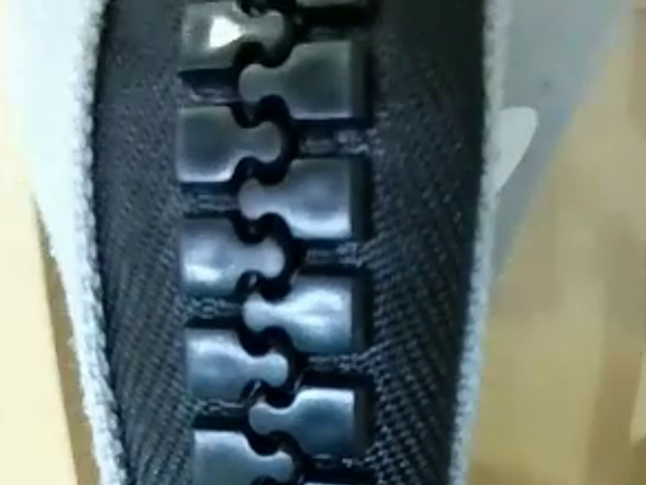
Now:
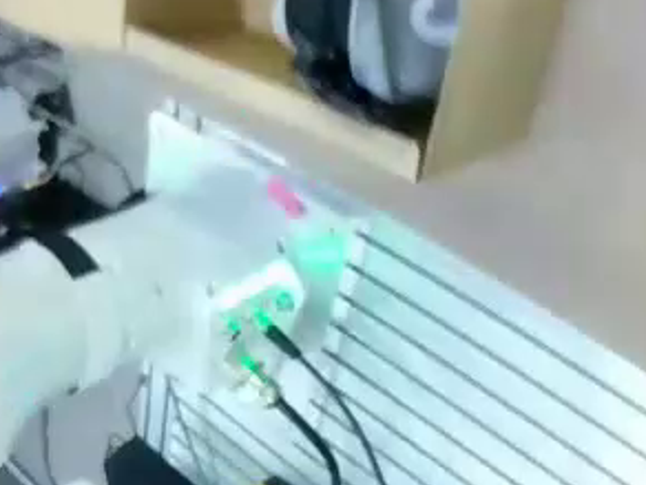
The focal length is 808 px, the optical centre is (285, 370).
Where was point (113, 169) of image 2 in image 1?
hidden
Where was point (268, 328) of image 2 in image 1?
out of view
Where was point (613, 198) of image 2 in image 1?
out of view
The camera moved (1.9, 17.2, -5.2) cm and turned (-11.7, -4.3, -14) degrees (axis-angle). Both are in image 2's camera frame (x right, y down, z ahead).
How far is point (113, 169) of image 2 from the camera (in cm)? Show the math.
Match in image 1: hidden, so can't triangulate
Estimated depth ≈ 211.2 cm
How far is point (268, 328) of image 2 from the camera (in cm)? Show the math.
Match in image 1: out of view, so can't triangulate
Estimated depth ≈ 66.1 cm
